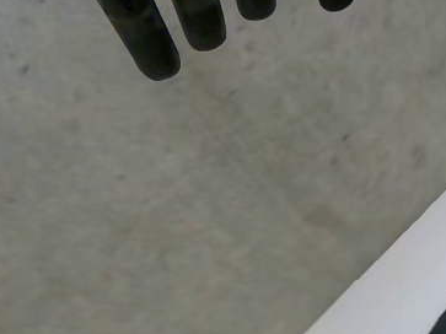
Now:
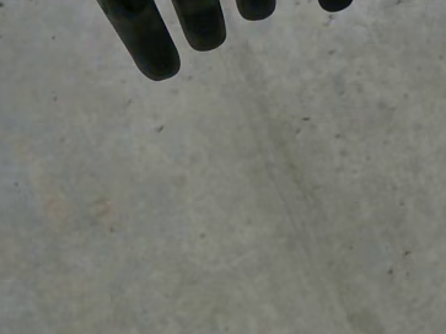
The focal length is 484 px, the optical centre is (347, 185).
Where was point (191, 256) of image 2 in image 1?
[114, 202]
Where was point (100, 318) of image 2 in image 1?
[33, 298]
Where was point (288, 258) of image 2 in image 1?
[223, 175]
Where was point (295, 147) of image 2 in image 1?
[194, 54]
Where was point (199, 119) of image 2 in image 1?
[70, 47]
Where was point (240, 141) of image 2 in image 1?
[128, 62]
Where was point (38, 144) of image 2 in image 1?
out of view
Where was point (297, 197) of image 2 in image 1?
[213, 107]
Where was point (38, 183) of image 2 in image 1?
out of view
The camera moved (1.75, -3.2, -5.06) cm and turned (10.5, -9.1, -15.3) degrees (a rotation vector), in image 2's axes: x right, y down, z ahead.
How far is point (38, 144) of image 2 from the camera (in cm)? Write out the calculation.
Same point in image 1: out of view, so can't triangulate
Depth ~ 67.0 cm
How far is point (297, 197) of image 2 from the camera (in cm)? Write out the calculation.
Same point in image 1: (213, 107)
Lens distortion: small
With the camera's turn undone = (213, 107) rotated by (-10.5, 9.1, 15.3) degrees = (306, 175)
Disparity in y = 175 - 197 = -22 px
Pixels from centre = 175 - 185 = -10 px
Depth = (focal length * move down - pixels from centre * move ahead) / disparity = (484 * (-3.2) - (-10) * (-5.06)) / (-22) = (-1548.8 - 50.6) / (-22) = -1599.4 / (-22) = 72.7 cm
